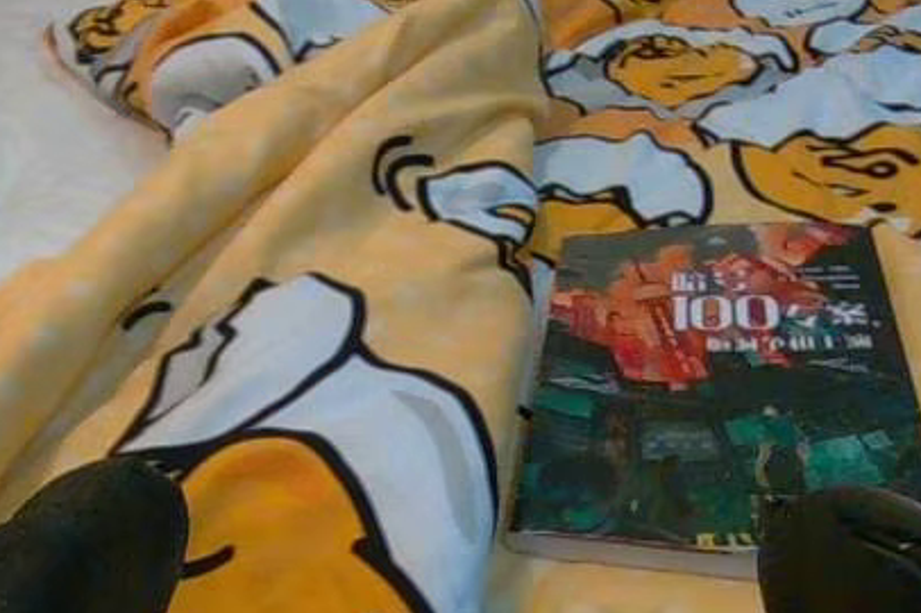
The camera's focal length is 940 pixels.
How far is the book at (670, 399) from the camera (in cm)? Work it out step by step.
Actual span ~ 14.1 cm
Edge pixels: (531, 399), (915, 399)
Span in pixels = 915 - 531 = 384 px
Distance = focal length * actual span / span in pixels = 940 * 14.1 / 384 = 34.5 cm
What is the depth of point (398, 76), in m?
0.485
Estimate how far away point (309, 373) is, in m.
0.345
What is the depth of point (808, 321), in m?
0.387
